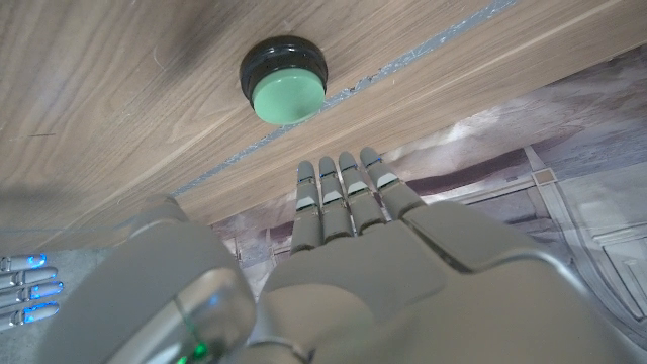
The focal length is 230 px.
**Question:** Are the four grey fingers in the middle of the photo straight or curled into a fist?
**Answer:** Straight

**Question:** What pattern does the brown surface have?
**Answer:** It has a wood grain pattern with streaky lines.

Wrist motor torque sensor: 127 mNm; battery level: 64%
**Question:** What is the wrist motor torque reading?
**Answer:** 127 mNm

**Question:** Can you measure the button at column 284, row 81 to point column 427, row 88?
**Answer:** 22.3 cm

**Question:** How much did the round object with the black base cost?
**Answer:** I can't tell its price from the photo.

**Question:** Looking at this photo, is point column 256, row 272 or point column 181, row 91 farther from where the picture was taken?
**Answer:** point column 256, row 272

